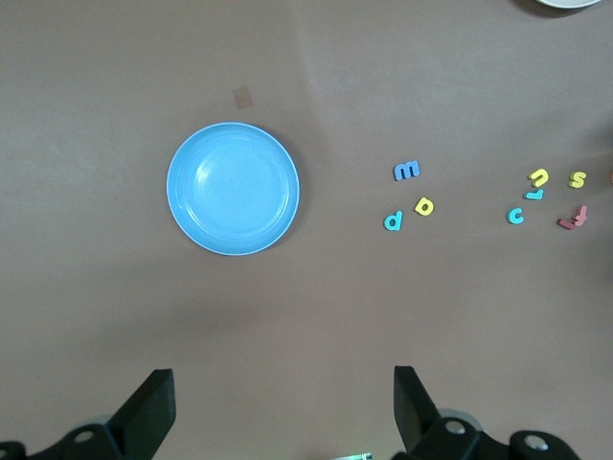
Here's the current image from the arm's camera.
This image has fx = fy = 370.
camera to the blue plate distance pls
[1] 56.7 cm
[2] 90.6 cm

1

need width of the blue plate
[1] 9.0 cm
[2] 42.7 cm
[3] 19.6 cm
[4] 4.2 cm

3

